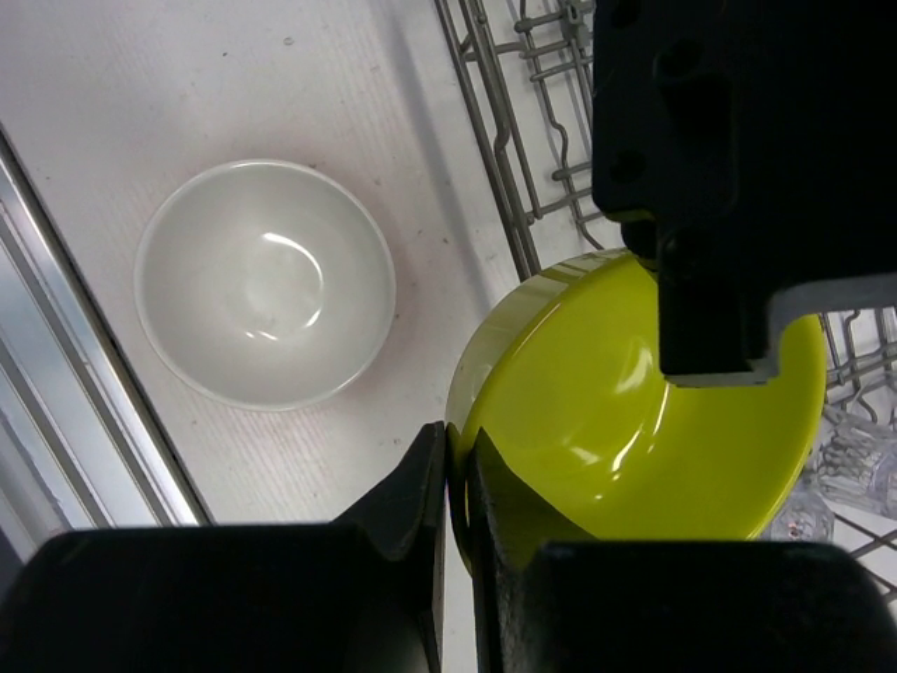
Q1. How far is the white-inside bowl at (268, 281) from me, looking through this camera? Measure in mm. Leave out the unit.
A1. 303

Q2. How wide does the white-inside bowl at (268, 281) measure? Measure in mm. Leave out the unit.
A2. 117

